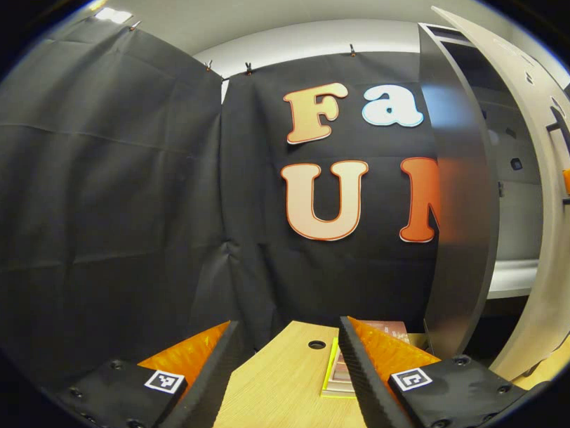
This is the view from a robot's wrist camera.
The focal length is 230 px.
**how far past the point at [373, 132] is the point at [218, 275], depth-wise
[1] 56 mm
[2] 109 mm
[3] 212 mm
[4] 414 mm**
2

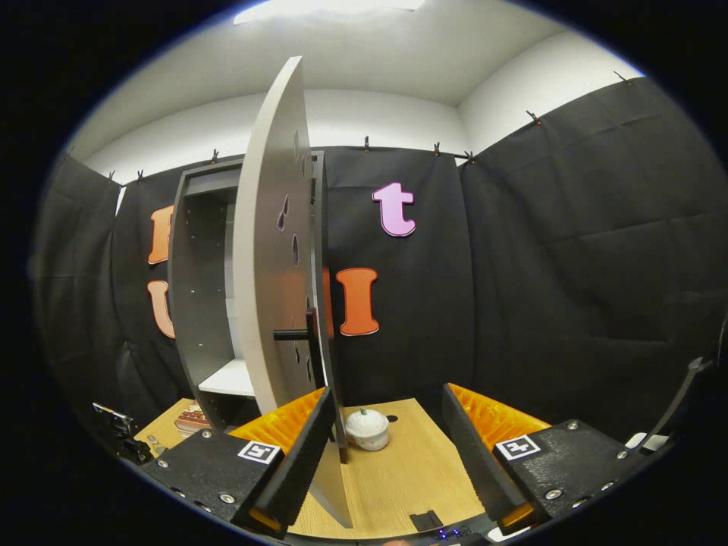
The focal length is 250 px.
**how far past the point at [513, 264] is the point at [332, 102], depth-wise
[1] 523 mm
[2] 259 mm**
2

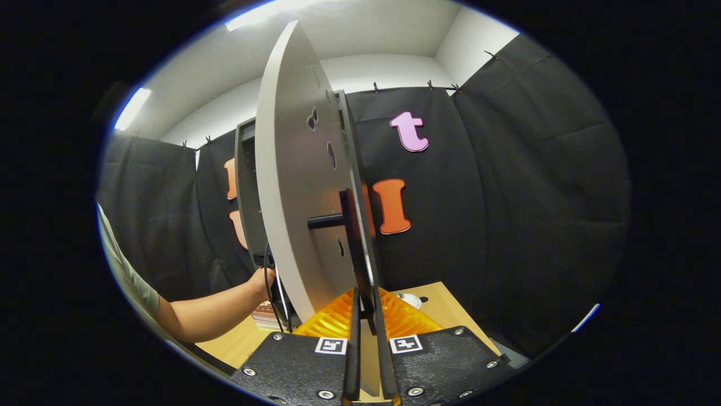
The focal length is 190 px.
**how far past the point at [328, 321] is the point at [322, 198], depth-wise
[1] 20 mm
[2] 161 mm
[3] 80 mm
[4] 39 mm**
3

